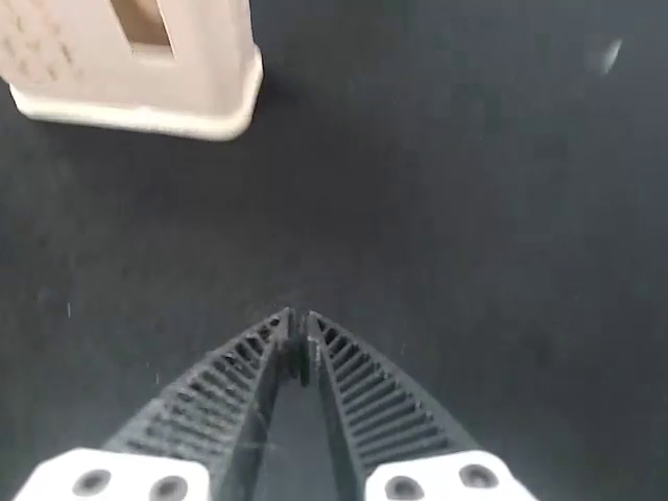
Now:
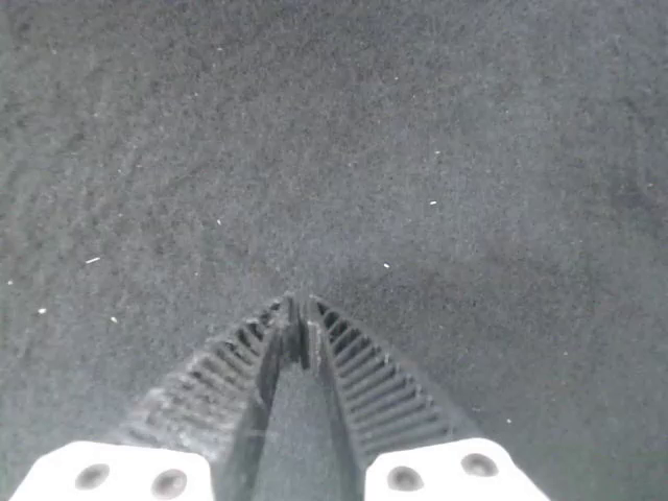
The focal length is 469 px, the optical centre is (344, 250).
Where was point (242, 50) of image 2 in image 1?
[304, 228]
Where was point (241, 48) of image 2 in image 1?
[303, 227]
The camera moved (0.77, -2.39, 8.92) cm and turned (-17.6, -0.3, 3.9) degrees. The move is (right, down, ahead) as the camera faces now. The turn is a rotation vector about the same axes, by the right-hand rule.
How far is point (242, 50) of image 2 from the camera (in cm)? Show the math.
Same point in image 1: (304, 228)
Lens distortion: small
Without the rotation = (304, 228) rotated by (17.6, 0.3, -3.9) degrees = (297, 80)
Disparity in x = 297 − 242 = 55 px
Pixels from centre = 297 − 344 = -47 px
Depth = (focal length × move right − pixels from centre × move ahead) / disparity = (469 × 0.77 − (-47) × 8.92) / 55 = (361.13 − (-419.24)) / 55 = 780.37 / 55 = 14.2 cm
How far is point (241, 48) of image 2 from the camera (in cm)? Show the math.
Same point in image 1: (303, 227)
Lens distortion: small
Without the rotation = (303, 227) rotated by (17.6, 0.3, -3.9) degrees = (296, 79)
Disparity in x = 296 − 241 = 55 px
Pixels from centre = 296 − 344 = -48 px
Depth = (focal length × move right − pixels from centre × move ahead) / disparity = (469 × 0.77 − (-48) × 8.92) / 55 = (361.13 − (-428.16)) / 55 = 789.29 / 55 = 14.4 cm
